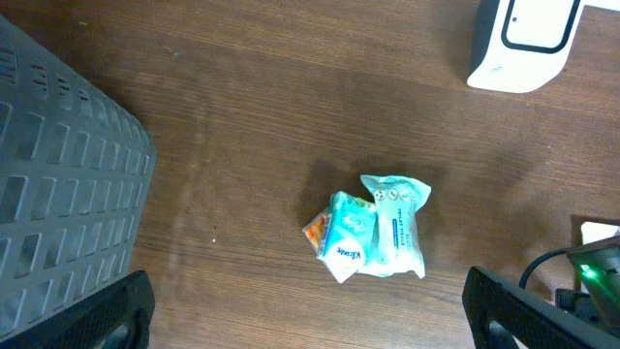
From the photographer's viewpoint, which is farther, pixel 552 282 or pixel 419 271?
pixel 552 282

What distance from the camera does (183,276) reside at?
0.38 m

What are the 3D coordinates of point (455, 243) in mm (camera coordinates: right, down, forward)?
(181, 85, 390)

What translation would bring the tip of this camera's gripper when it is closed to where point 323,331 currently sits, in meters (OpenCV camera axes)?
(0.016, 0.154, 0.282)

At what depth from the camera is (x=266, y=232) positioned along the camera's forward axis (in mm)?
386

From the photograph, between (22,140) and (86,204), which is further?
(86,204)

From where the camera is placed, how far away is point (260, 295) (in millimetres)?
379

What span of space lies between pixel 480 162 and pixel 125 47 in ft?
1.57

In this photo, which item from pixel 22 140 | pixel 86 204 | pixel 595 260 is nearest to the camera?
pixel 22 140

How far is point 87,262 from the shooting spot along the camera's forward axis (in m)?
0.28

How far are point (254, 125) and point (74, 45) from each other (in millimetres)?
255

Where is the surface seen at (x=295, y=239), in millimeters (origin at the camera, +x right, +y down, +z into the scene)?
(-18, 79, 386)

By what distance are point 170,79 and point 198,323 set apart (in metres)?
0.30

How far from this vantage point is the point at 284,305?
37.9cm

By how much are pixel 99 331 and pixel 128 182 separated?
287 millimetres

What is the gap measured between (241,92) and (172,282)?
9.78 inches

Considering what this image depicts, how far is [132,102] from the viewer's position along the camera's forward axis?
1.296 ft

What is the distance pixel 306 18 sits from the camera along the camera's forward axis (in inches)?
16.14

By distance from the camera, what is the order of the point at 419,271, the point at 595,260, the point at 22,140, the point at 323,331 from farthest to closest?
the point at 323,331, the point at 419,271, the point at 595,260, the point at 22,140

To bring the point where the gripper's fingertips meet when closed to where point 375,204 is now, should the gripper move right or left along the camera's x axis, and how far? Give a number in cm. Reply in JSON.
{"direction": "right", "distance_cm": 7.3}

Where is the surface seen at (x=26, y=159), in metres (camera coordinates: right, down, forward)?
(-0.167, -0.009, 0.183)

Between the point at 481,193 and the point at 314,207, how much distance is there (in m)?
0.21

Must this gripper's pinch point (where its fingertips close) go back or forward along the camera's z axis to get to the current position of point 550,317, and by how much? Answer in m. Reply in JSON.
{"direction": "back", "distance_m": 0.029}

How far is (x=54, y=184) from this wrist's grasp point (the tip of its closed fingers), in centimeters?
20.9

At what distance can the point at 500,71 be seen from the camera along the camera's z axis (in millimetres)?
365

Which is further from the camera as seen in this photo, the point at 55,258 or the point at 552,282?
the point at 552,282

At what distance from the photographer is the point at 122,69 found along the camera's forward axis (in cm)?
39.8
